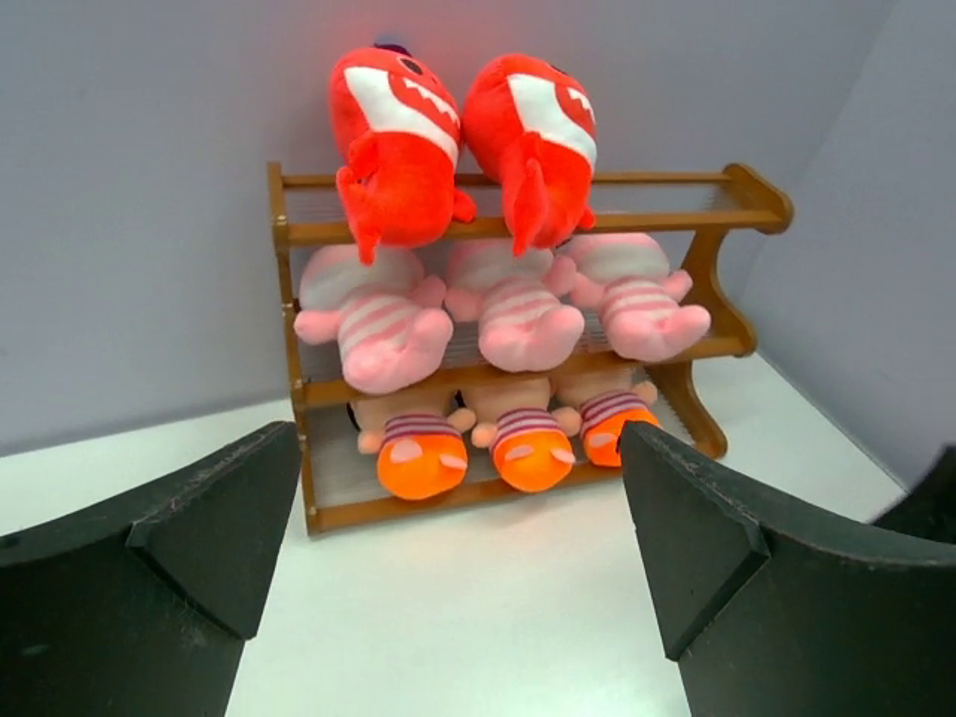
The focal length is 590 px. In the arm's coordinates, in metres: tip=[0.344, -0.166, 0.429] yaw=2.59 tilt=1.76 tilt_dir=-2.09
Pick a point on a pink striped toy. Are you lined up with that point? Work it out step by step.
Pink striped toy: at (383, 314)
Going straight down, the gripper lands: below the picture
Offset right in the picture ≈ -0.056 m
Offset up in the picture ≈ 0.306 m
Picture right, in the arm's axes = (cos(yaw), sin(yaw)) = (cos(2.59), sin(2.59)) = (-0.852, 0.524)
Picture up, in the arm's axes = (-sin(yaw), cos(yaw)) = (-0.524, -0.852)
Move = offset right × picture right + offset up × picture up = -0.056 × (-0.852, 0.524) + 0.306 × (-0.524, -0.852) = (-0.113, -0.290) m
Goal = tip + move = (0.344, -0.166) + (-0.113, -0.290) = (0.231, -0.456) m
Distance to move = √((-0.113)² + (-0.290)²) = 0.311 m
Lined up (within 0.02 m)? 0.311 ≥ 0.02, so no
